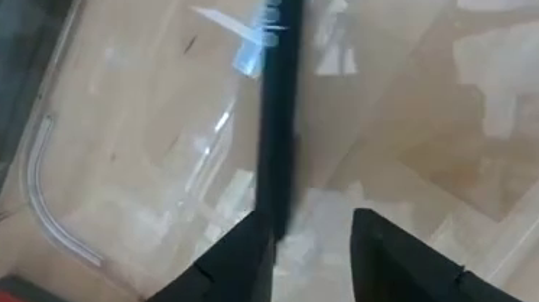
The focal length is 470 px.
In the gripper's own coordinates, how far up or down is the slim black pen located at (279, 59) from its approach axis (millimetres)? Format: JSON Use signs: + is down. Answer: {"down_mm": -34}
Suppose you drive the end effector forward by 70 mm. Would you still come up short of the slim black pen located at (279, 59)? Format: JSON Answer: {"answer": false}
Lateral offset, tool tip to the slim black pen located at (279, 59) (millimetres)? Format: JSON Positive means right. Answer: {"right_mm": -8}
